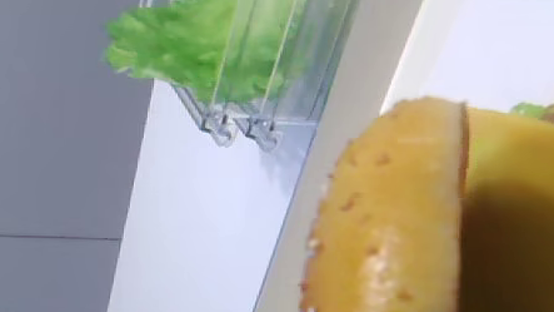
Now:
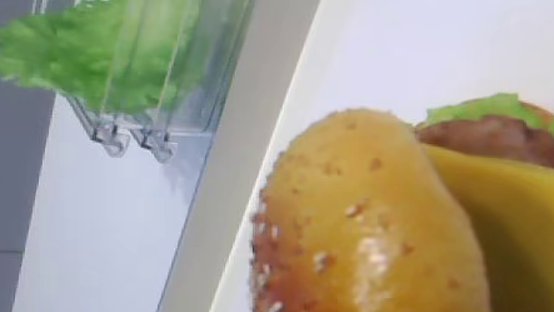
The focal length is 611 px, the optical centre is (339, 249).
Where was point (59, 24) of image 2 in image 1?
[166, 16]
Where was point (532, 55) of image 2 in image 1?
out of view
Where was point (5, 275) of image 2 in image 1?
[104, 261]
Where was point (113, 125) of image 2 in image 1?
[222, 115]
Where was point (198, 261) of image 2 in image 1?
[298, 251]
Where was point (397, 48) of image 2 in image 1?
[517, 27]
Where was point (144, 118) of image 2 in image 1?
[250, 107]
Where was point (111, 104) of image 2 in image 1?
[221, 94]
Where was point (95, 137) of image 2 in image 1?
[204, 126]
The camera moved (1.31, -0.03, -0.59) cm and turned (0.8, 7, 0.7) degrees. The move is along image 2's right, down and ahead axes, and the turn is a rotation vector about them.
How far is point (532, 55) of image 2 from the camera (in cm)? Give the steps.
In image 1: out of view, so can't triangulate
Estimated depth ≈ 18.9 cm
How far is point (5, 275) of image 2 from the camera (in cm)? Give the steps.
In image 1: (104, 261)
Lens distortion: small
Corrected for the turn = (104, 261) rotated by (-0.8, -7, -0.7) degrees = (14, 274)
Disparity in x = 14 - 5 = 9 px, too small to triangulate
Estimated depth ≈ 95.6 cm
